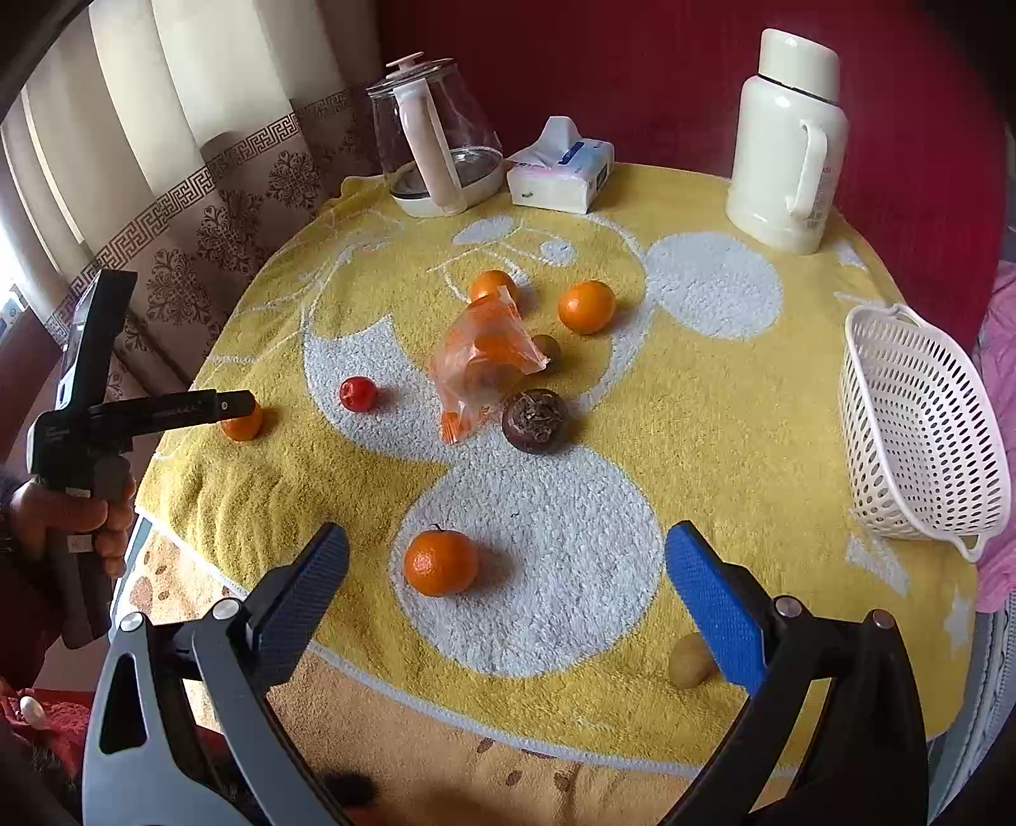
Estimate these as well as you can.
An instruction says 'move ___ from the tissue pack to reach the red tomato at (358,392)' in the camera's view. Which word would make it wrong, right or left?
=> right
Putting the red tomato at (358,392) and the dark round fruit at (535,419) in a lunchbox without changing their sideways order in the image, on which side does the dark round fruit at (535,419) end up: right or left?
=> right
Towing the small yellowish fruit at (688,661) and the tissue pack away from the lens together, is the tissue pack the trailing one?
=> no
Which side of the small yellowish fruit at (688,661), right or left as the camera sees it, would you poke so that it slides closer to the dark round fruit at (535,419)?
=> right
